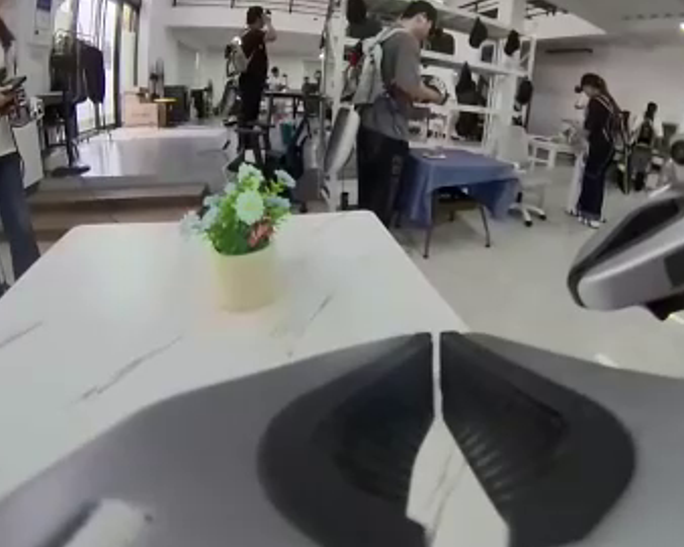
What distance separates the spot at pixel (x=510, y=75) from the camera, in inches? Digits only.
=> 92.5
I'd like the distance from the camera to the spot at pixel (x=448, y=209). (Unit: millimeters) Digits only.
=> 2385
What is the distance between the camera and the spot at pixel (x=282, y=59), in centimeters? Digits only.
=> 601.9
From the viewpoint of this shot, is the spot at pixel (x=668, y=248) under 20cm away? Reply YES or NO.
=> YES
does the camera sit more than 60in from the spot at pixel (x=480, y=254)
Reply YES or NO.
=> YES
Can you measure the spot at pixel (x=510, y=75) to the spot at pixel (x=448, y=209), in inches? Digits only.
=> 67.3
